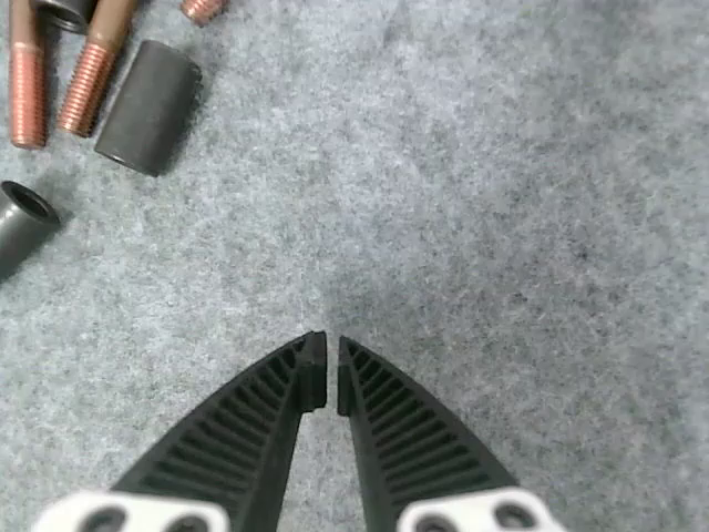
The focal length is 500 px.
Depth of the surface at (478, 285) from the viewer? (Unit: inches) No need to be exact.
5
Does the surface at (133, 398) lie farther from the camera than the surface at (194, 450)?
Yes.
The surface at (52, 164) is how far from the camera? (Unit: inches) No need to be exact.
6
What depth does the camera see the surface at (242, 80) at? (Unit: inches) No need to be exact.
6
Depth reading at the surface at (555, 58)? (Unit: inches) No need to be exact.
6
